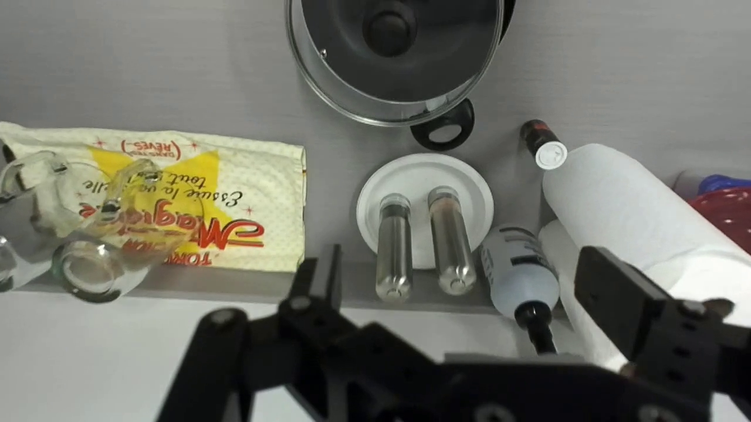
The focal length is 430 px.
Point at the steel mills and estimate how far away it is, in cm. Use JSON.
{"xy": [393, 252], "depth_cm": 60.7}
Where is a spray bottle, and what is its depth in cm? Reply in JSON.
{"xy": [521, 276], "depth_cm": 63.5}
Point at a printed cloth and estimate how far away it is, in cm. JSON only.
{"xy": [234, 193], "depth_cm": 73.9}
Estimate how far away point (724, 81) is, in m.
0.604
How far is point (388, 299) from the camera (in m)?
0.572
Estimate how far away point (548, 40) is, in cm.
59.3
